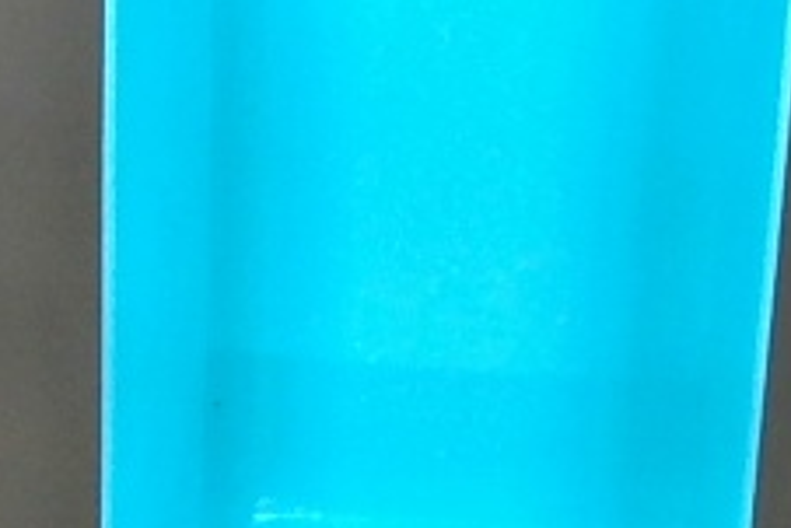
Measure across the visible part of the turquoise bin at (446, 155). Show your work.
True span: about 25.1 cm
Opposite edges: (107, 302), (763, 349)
Span in the image = sqrt((763 - 107)^2 + (349 - 302)^2) = 658 px
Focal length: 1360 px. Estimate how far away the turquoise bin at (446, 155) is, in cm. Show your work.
Distance from the camera = focal length * true span / span in the image = 1360 * 25.1 / 658 = 51.9 cm
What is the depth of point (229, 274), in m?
0.580
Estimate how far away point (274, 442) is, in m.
0.594
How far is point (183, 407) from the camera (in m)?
0.556
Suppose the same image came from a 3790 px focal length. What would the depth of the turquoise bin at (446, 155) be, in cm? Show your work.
Distance from the camera = focal length * true span / span in the image = 3790 * 25.1 / 658 = 144.6 cm
